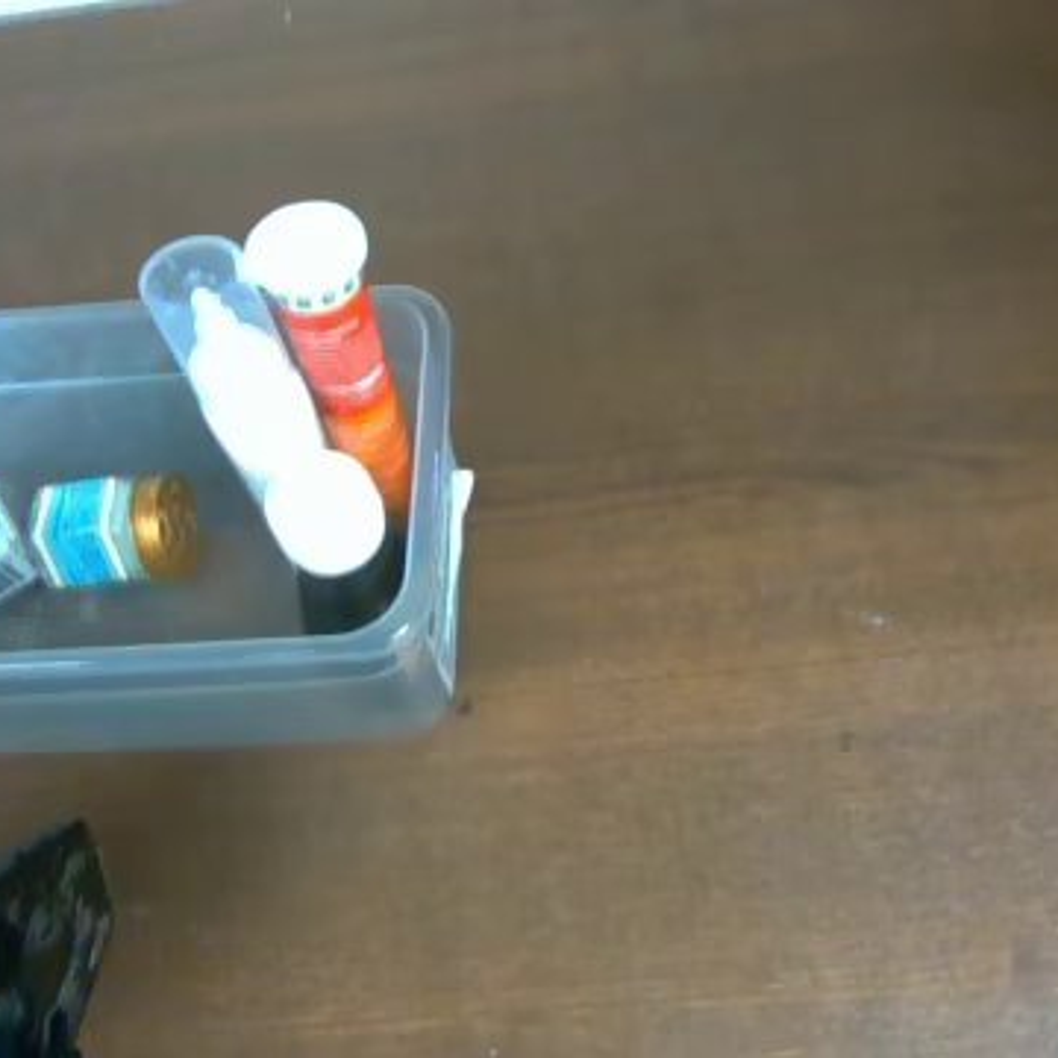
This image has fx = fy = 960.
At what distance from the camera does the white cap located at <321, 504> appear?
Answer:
25.9 centimetres.
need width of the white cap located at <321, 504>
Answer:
3.0 centimetres.
